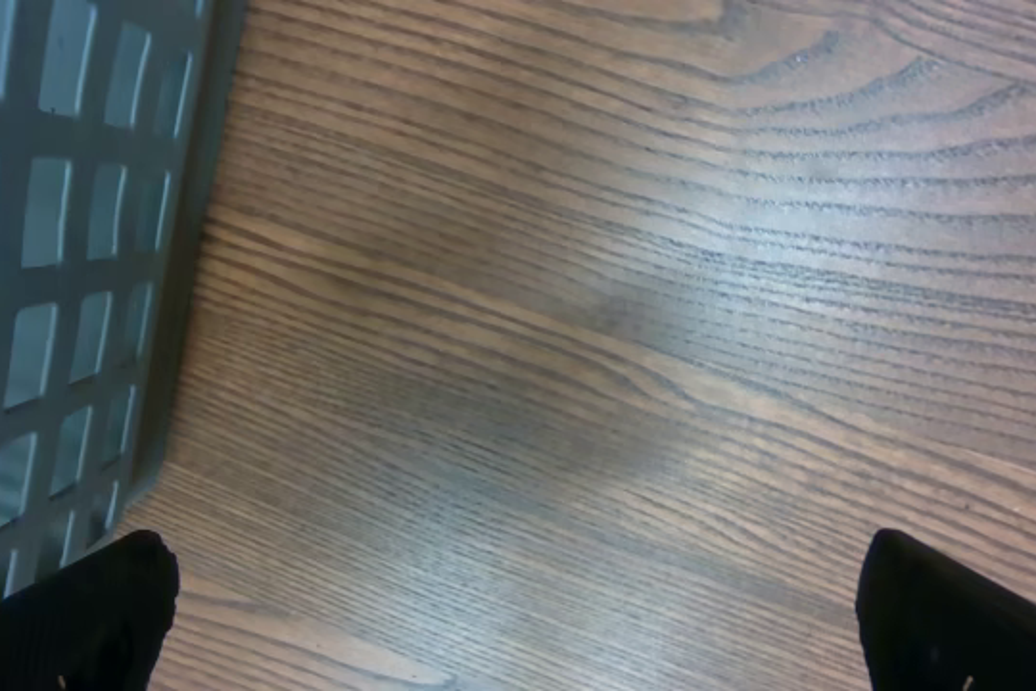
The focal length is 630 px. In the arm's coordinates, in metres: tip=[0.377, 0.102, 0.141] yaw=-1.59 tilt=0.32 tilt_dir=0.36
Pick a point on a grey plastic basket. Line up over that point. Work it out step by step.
Grey plastic basket: pixel (43, 87)
Where the gripper would land: (549, 376)
Gap right in the image ≈ -0.109 m
Gap up in the image ≈ 0.083 m
Image right, in the arm's axes = (cos(yaw), sin(yaw)) = (cos(-1.59), sin(-1.59)) = (-0.019, -1.000)
Image up, in the arm's axes = (-sin(yaw), cos(yaw)) = (1.000, -0.019)
Move = gap right · image right + gap up · image up = -0.109 · (-0.019, -1.000) + 0.083 · (1.000, -0.019) = (0.085, 0.107) m
New position = tip + move = (0.377, 0.102) + (0.085, 0.107) = (0.462, 0.209) m
Length of the move = √(0.085² + 0.107²) = 0.137 m
Lined up before moving (within 0.02 m)? 0.137 ≥ 0.02, so no
